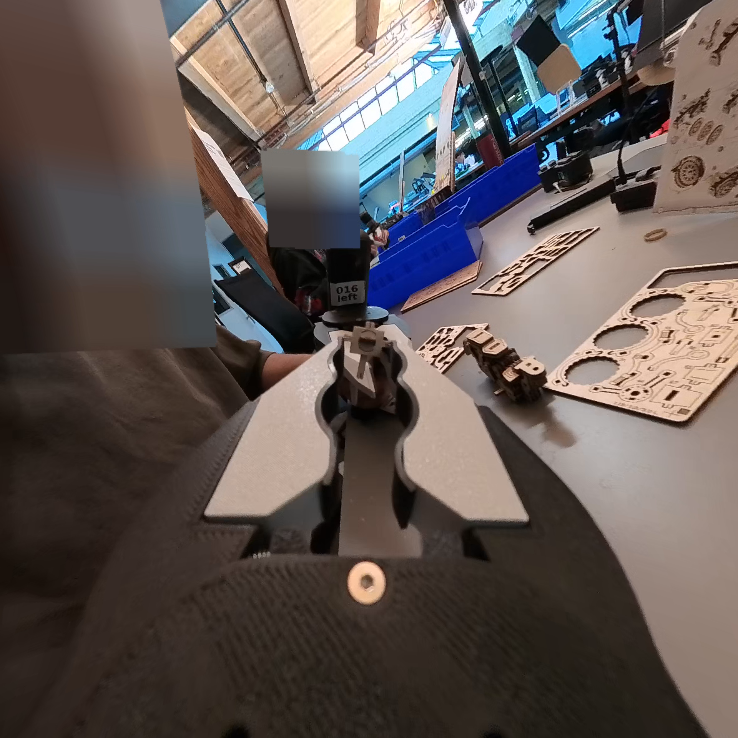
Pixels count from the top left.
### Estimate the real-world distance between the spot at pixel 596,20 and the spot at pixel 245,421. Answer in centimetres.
703.6

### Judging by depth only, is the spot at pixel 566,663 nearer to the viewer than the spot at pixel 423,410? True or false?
true

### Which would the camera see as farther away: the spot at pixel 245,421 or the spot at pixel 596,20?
spot at pixel 596,20

